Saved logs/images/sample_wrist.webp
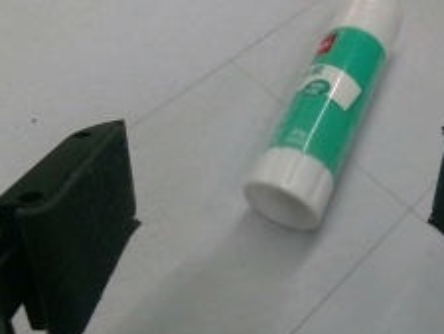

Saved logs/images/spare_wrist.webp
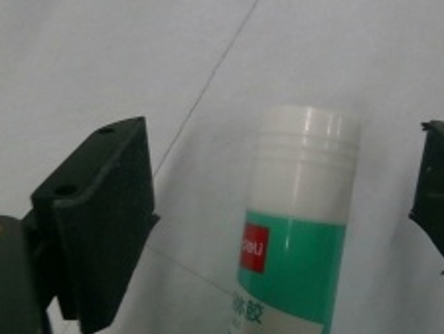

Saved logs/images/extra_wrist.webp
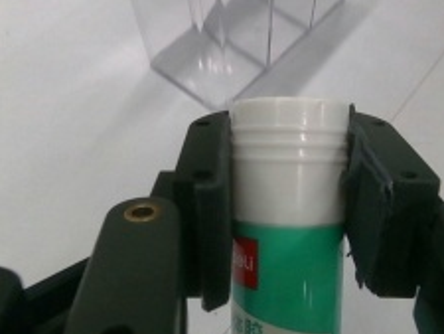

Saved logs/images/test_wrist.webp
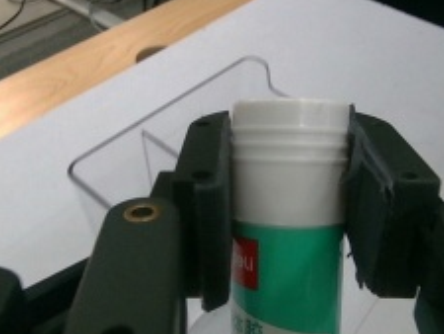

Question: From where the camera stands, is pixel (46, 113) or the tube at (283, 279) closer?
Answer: the tube at (283, 279)

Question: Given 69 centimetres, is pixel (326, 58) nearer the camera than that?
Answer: yep

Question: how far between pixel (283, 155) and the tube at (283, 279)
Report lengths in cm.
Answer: approximately 2.9 centimetres

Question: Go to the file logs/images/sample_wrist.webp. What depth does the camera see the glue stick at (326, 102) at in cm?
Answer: approximately 13.4 centimetres

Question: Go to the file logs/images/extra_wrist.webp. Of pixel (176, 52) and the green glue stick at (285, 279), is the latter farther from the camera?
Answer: nope

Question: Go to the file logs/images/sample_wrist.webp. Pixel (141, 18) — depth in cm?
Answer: approximately 19.3 centimetres

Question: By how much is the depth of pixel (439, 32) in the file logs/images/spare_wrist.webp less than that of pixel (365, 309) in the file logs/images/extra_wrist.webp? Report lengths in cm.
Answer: 6.3 centimetres

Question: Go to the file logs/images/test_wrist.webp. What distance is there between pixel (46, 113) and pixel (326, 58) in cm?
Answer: approximately 27.2 centimetres

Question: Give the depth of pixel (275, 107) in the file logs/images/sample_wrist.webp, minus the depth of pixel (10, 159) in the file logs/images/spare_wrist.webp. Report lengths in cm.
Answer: 3.9 centimetres

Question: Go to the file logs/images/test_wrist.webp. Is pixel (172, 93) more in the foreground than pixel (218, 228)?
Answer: nope

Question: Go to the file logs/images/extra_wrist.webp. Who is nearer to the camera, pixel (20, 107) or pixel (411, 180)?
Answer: pixel (411, 180)

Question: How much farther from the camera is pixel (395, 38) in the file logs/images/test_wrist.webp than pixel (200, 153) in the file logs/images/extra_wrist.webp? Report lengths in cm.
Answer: 37.7 centimetres

